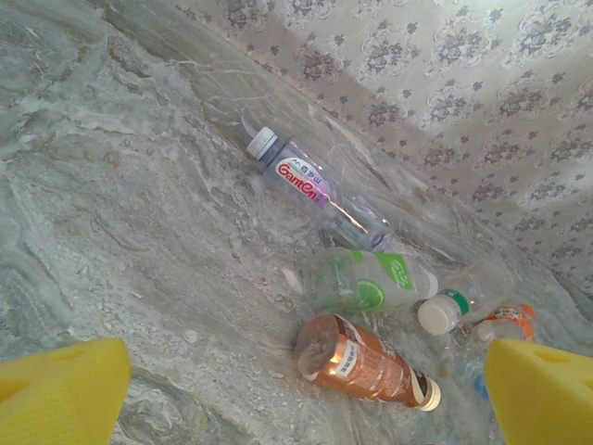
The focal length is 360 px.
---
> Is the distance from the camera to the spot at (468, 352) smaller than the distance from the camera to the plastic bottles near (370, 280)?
no
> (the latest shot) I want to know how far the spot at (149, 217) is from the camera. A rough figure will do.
31 centimeters
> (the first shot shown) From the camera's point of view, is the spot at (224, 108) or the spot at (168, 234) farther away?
the spot at (224, 108)
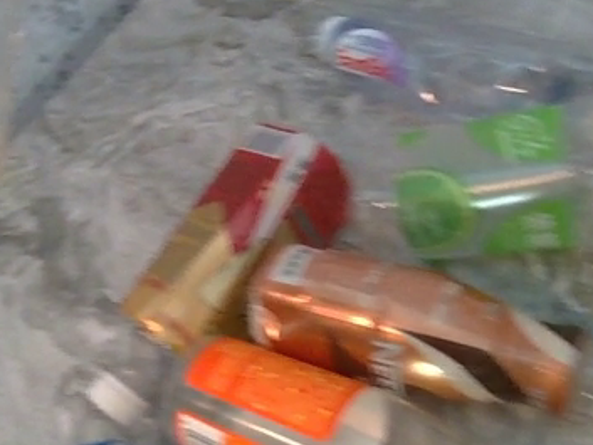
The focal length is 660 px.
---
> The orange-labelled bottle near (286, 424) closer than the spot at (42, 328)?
yes
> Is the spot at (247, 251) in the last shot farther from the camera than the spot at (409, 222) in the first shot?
no
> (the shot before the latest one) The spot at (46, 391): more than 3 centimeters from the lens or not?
yes
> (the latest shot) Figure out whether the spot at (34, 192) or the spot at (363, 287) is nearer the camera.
the spot at (363, 287)
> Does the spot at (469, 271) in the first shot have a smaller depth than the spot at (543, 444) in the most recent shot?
no
